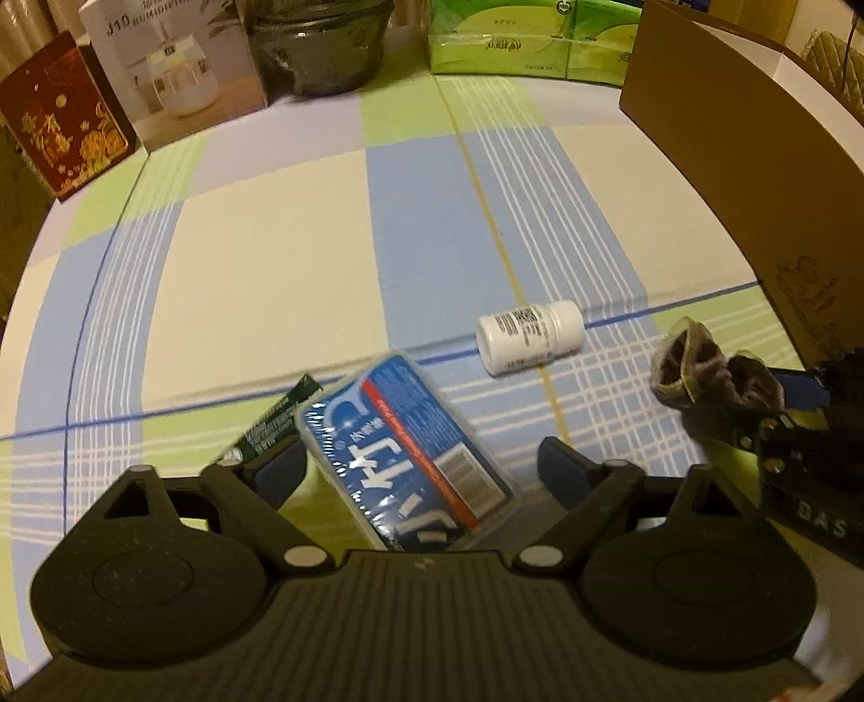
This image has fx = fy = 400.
Viewed in portrait after a clockwise quarter-turn, does the dark green tube lie toward the bottom or top?

top

Suppose a fan blew on the dark green tube from the side that faces the centre of the picture. Which way would it get pushed, left or right?

left

